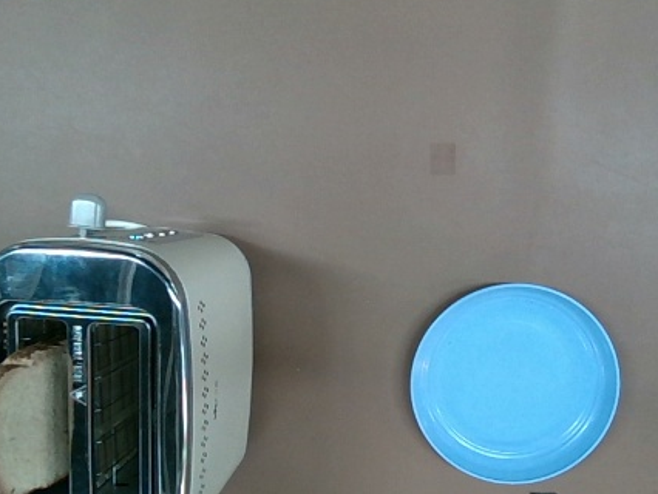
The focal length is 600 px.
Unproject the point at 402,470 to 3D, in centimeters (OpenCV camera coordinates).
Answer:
(7.5, 22.9, 59.7)

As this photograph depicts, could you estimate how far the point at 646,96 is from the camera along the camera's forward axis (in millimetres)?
532

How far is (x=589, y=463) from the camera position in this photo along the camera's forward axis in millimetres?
567

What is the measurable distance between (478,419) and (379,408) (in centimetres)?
9.9

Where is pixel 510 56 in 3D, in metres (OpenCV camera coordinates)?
(0.168, -0.176, 0.548)

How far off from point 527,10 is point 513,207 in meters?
0.181

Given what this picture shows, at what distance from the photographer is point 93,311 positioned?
43.0 centimetres

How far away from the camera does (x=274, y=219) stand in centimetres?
59.4

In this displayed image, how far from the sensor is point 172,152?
0.604 m

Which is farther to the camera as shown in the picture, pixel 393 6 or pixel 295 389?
pixel 295 389

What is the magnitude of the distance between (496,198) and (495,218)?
1.9cm

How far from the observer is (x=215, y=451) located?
0.495 meters

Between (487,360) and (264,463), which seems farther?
(264,463)

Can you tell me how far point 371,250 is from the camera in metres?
0.583

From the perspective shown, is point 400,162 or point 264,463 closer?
point 400,162

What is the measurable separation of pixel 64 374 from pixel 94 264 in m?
0.095

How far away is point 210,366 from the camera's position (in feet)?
1.553

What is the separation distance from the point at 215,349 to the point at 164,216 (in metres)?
0.181

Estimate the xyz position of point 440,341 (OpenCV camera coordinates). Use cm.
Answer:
(10.9, 9.2, 56.9)

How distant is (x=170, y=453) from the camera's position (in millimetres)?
434

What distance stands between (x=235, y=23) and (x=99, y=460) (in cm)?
39.9
